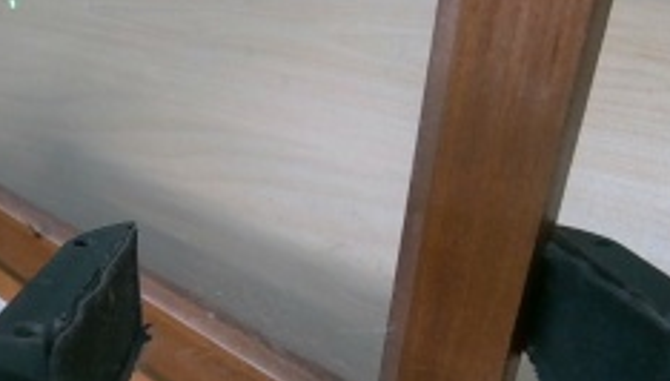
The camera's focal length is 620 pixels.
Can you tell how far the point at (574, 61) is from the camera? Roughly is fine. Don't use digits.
eight centimetres
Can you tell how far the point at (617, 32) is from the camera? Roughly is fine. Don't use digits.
twenty-three centimetres
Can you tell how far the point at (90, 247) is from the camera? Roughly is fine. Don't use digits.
nine centimetres
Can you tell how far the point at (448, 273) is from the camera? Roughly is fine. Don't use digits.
nine centimetres
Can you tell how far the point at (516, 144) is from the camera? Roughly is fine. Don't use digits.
eight centimetres
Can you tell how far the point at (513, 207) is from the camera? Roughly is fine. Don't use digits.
eight centimetres
